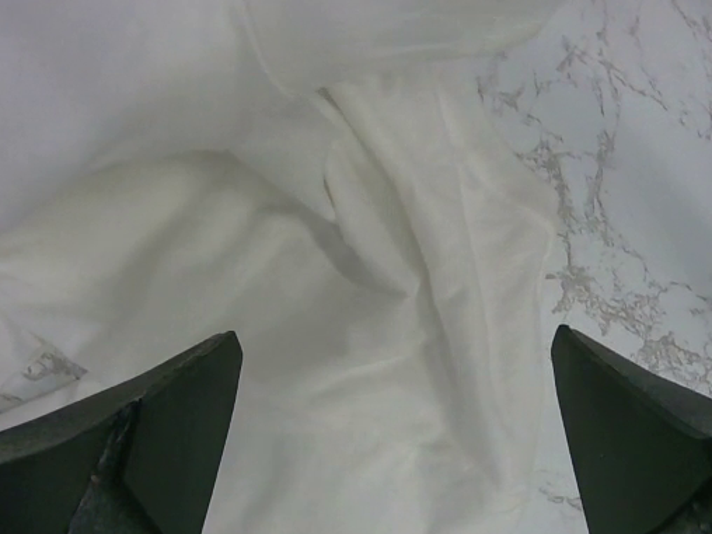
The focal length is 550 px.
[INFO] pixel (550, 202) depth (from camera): 304 millimetres
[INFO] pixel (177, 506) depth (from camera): 109 millimetres
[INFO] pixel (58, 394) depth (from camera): 227 millimetres
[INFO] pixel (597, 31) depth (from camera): 335 millimetres
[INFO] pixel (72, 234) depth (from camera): 238 millimetres
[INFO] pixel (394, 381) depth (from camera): 263 millimetres
